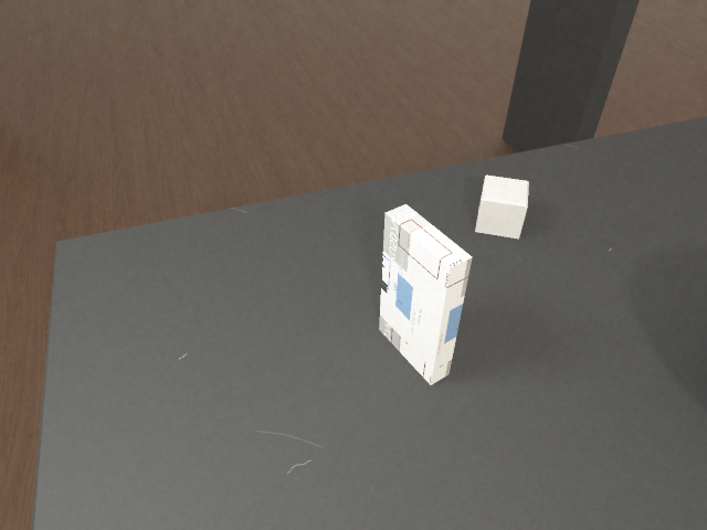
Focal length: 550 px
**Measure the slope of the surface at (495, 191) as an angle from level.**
About 0°.

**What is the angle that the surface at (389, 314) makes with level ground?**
About 90°.

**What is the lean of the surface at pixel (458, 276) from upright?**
About 0°.

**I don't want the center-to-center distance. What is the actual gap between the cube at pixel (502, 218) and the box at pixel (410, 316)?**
About 4.1 in.

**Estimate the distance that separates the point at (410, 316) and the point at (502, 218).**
About 5.2 in.

